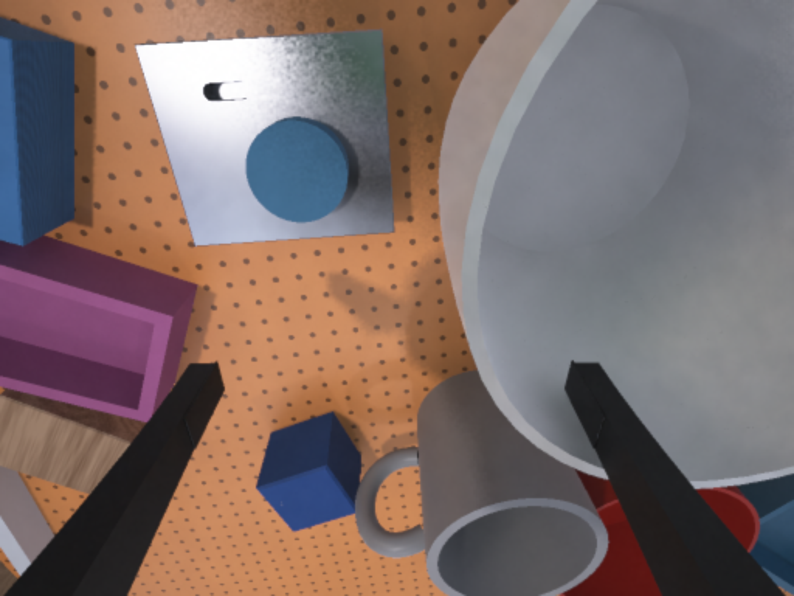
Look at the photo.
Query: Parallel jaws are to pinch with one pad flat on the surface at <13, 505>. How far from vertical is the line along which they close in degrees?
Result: 90 degrees
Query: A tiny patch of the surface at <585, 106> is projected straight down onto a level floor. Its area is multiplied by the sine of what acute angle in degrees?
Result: 90 degrees
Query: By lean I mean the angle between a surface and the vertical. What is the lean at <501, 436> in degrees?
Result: 2 degrees
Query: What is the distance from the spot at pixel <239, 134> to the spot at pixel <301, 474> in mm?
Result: 152 mm
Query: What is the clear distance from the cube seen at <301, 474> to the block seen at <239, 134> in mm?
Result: 108 mm
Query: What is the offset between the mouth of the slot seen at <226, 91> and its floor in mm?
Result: 9 mm
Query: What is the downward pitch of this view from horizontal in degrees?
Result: 61 degrees
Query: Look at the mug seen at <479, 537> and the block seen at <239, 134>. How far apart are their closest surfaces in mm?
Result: 93 mm
